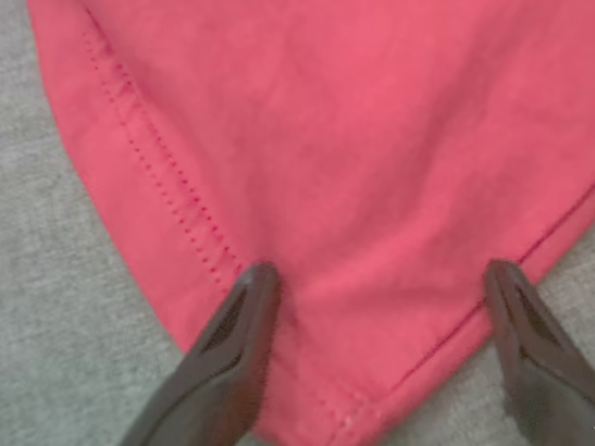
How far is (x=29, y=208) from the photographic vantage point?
114 mm

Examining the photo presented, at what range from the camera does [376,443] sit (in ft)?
0.296

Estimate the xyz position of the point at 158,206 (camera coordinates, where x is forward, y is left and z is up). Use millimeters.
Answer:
(113, 28, 3)

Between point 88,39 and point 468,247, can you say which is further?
point 88,39

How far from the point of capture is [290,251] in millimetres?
105

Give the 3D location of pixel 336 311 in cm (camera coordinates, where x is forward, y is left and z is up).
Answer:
(10.1, -0.8, -1.7)

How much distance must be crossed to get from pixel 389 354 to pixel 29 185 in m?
0.080

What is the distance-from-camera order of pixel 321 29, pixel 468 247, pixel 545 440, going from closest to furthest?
pixel 545 440 → pixel 468 247 → pixel 321 29

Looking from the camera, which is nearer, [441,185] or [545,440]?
[545,440]

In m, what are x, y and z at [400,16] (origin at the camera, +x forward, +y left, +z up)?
(0.122, -0.024, 0.048)

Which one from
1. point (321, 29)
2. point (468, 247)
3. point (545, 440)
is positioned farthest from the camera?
point (321, 29)

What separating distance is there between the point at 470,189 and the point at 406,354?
0.036 metres

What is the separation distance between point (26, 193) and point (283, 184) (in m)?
0.052

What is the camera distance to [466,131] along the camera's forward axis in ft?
0.360

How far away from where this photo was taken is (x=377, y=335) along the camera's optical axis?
0.323 ft

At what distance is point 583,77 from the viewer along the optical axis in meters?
0.110

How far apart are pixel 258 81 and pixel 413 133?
36 mm

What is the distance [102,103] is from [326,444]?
0.087 meters

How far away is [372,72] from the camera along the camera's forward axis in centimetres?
11.7

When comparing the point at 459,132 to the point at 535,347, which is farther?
the point at 459,132

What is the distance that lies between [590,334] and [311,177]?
6.2cm

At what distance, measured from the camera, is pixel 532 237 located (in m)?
0.101

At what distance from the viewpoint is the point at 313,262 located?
4.11 inches
